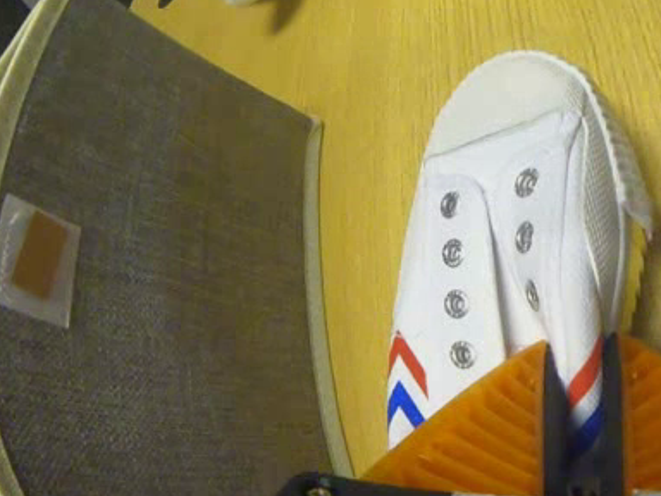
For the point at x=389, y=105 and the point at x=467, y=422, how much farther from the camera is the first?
16.8cm

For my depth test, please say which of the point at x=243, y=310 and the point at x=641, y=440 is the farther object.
The point at x=243, y=310

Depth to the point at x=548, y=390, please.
12.0cm

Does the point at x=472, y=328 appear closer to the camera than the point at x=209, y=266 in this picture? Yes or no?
Yes

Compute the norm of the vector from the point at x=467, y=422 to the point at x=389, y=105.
21.1cm

